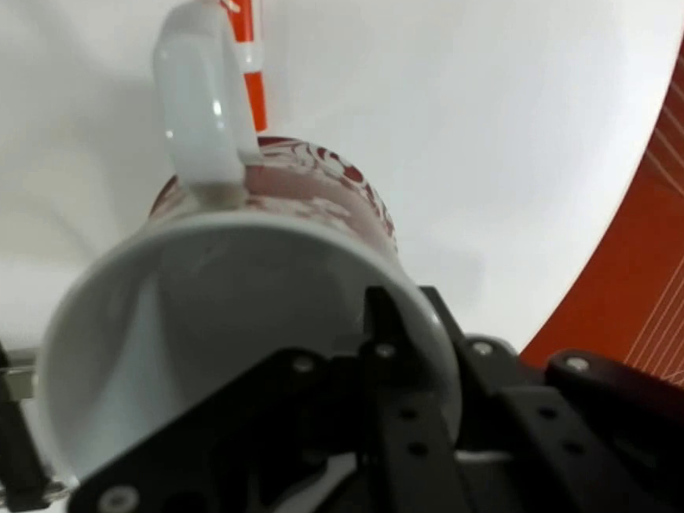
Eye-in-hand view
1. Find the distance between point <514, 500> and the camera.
0.089 metres.
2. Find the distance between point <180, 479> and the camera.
0.087 metres.
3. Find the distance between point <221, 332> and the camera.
0.203 metres.
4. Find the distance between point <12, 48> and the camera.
0.218 metres.
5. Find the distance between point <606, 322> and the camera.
0.671 metres.
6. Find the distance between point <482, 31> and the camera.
0.245 metres.
